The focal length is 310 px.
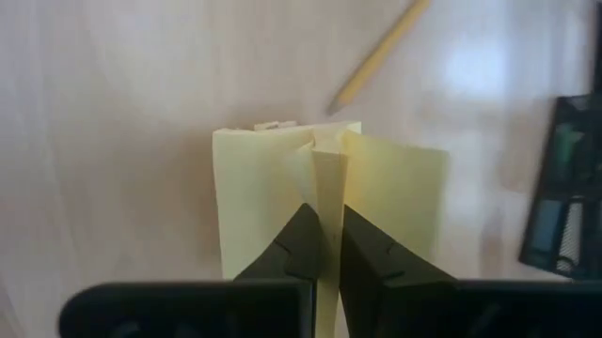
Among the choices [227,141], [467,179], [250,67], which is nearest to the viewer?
[227,141]

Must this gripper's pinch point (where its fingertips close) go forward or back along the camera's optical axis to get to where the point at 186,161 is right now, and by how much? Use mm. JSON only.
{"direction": "forward", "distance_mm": 31}

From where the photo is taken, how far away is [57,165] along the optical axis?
0.115 m

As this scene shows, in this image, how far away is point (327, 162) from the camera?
0.094 metres

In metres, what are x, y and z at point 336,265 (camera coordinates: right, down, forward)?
(0.010, 0.028, 0.086)

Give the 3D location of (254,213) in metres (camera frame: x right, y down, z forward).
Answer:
(-0.017, 0.018, 0.115)

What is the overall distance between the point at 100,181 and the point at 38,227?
0.026m

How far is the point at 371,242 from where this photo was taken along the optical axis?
2.80 inches

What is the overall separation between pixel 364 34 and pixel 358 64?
0.063ft

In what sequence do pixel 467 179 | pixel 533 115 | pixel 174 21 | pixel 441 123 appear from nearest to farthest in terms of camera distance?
pixel 174 21
pixel 441 123
pixel 467 179
pixel 533 115

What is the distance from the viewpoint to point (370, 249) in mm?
68

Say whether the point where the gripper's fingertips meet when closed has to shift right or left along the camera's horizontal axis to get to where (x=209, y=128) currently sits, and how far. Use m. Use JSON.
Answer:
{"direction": "left", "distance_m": 0.054}

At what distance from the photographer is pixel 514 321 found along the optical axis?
1.39 inches

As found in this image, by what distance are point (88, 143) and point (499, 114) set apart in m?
0.321

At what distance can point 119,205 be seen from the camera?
0.128 metres

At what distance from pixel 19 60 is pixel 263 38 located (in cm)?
9.8

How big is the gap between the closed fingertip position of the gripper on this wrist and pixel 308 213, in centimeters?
2.1

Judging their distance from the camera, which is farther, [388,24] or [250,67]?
[388,24]

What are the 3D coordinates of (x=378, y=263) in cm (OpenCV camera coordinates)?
(1.6, 2.0, 6.2)

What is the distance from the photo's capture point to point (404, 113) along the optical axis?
216mm

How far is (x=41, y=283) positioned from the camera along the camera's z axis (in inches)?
4.58

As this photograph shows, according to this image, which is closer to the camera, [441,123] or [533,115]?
[441,123]

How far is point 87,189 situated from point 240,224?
0.207 feet

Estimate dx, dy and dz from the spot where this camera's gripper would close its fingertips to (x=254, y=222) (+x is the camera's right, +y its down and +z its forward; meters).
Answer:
(-0.028, 0.003, 0.007)

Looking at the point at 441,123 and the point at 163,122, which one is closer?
the point at 163,122

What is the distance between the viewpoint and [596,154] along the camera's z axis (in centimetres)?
36.5

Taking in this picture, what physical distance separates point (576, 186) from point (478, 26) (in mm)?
250
